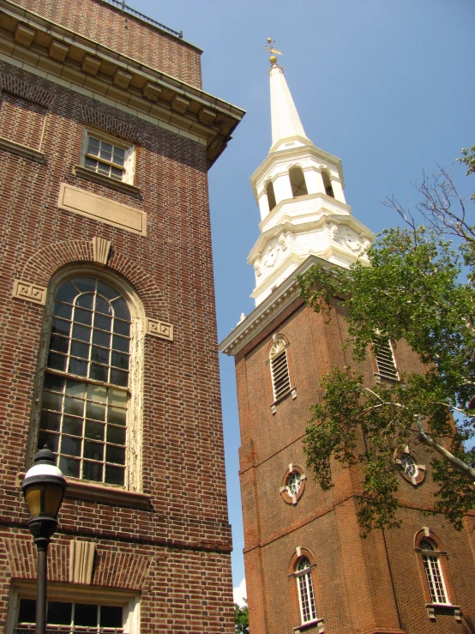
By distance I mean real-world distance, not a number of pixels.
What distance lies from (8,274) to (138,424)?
2948 millimetres

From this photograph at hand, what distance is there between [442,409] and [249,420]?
14.4 metres

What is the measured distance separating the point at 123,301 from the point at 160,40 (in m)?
8.02

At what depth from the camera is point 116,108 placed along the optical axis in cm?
1289

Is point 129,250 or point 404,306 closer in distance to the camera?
point 129,250

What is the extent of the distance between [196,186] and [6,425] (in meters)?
6.97

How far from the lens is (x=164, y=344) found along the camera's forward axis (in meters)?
10.1

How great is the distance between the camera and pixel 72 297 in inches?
384

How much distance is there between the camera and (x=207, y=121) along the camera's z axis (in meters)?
13.9

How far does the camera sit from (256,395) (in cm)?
2975

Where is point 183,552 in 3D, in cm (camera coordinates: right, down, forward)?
(-71, 312, 817)

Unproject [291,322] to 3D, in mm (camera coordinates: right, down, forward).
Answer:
(2562, 242, 28953)

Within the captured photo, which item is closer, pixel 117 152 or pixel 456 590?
pixel 117 152

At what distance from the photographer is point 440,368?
53.2 ft

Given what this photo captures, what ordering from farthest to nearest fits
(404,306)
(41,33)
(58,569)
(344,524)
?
(344,524) → (404,306) → (41,33) → (58,569)

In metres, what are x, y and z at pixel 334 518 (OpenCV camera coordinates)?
(3.46, 7.17, 21.91)

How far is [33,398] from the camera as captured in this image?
326 inches

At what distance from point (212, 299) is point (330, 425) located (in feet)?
21.5

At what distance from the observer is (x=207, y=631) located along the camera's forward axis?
25.5ft

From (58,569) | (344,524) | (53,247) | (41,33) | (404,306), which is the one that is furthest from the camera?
(344,524)

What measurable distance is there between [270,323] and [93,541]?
2352 cm

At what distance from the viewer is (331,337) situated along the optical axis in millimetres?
25891

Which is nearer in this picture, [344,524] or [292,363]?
[344,524]
